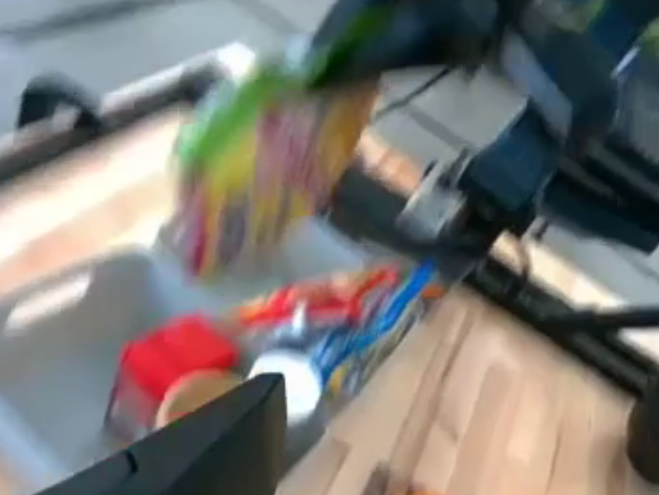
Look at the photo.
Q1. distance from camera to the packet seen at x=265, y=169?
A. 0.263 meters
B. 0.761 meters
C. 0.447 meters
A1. A

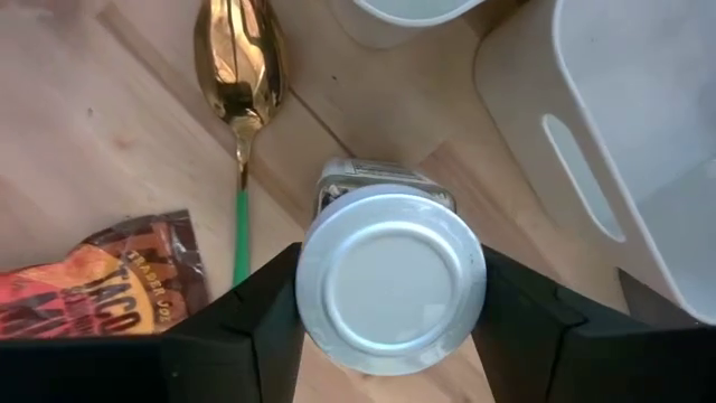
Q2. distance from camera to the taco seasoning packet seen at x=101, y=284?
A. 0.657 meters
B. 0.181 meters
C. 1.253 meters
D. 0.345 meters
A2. B

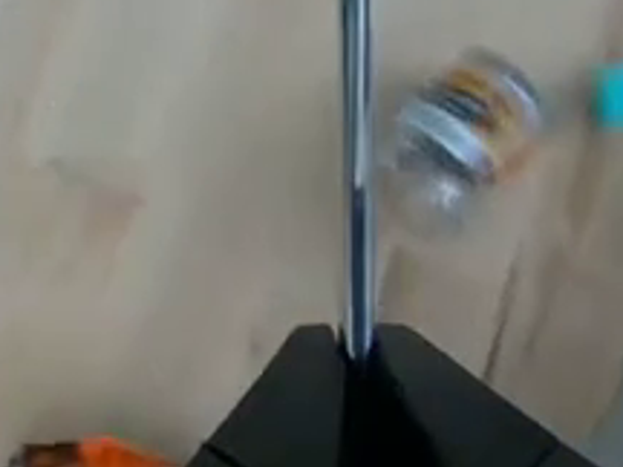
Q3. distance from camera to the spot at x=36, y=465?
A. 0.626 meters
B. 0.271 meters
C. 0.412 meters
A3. B

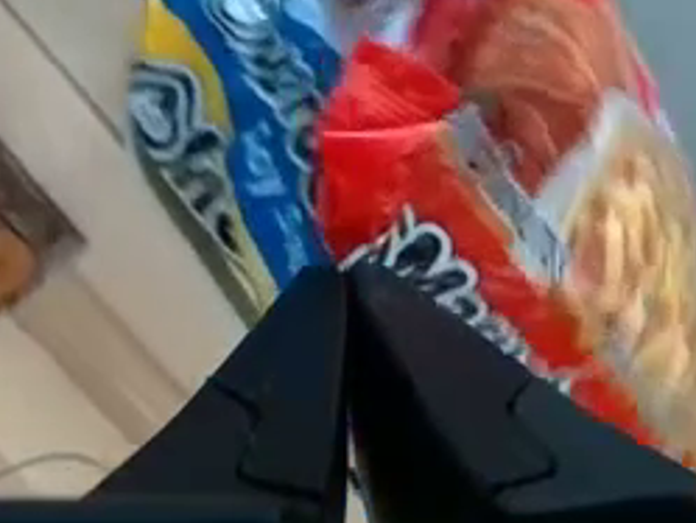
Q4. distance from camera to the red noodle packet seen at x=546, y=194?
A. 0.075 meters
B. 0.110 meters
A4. B

